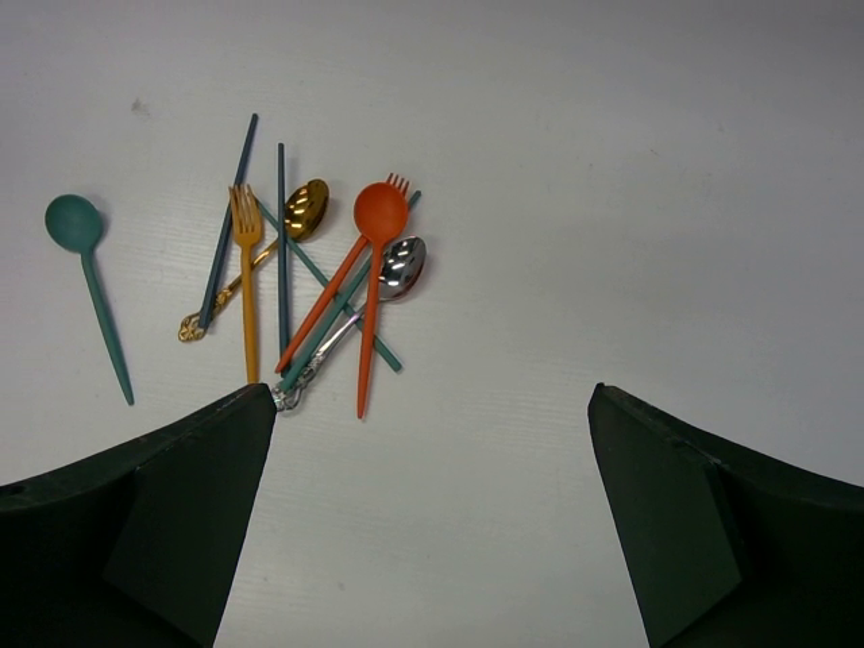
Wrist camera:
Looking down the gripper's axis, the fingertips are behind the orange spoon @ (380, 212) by 0.246 meters.
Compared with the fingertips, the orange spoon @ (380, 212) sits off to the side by 0.038 meters to the left.
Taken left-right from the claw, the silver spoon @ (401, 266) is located 0.020 meters to the left.
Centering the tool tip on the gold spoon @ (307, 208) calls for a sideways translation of 0.093 meters to the left.
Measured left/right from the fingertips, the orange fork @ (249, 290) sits 0.138 meters to the left.
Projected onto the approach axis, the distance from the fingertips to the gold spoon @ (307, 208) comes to 0.247 meters.
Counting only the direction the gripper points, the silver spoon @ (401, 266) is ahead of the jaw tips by 0.203 meters.
